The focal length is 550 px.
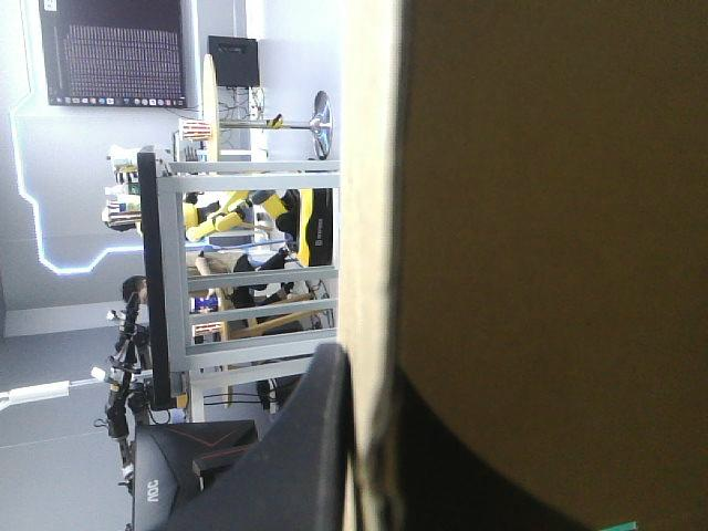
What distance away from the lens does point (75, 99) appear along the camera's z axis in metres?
5.89

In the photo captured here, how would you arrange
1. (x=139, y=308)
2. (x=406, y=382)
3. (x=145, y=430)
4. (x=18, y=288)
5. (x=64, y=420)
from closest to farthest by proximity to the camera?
(x=406, y=382)
(x=145, y=430)
(x=139, y=308)
(x=64, y=420)
(x=18, y=288)

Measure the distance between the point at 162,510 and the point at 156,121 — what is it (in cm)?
527.0

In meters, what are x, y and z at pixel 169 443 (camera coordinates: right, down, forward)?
(-0.623, 0.710, 1.910)

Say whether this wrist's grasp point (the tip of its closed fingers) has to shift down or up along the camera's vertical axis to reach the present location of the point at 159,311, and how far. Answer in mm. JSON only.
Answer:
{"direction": "down", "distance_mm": 221}

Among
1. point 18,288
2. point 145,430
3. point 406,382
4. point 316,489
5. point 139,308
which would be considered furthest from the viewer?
point 18,288

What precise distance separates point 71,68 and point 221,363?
16.377ft

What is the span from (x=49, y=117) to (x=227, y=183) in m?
4.96

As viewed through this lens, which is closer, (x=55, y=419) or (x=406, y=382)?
(x=406, y=382)

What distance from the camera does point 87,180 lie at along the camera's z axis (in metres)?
6.04

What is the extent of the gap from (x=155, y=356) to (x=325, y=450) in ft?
6.63

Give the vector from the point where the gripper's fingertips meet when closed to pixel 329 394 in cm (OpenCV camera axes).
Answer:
(-0.5, -0.5, -2.8)

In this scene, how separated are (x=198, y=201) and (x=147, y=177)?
307.1 cm

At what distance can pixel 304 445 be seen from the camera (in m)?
0.08

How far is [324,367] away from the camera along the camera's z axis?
10.2 cm

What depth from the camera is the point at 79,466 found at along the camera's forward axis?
163.75 inches

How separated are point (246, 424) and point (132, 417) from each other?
0.61 meters

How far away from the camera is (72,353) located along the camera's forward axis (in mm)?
5545

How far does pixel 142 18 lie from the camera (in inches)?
235.32

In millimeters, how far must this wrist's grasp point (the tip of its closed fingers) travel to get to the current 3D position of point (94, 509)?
4435

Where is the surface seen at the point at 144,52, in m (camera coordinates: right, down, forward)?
(-2.244, -2.034, 6.029)

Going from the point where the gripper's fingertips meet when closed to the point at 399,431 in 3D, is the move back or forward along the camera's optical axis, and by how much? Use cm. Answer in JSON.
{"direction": "back", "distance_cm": 3.9}

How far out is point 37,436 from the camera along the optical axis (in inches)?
177.41

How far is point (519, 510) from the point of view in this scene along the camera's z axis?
6.1 centimetres

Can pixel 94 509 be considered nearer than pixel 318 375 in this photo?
No

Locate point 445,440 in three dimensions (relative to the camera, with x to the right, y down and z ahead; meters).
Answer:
(0.014, 0.029, 0.078)

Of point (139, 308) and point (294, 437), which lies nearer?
point (294, 437)
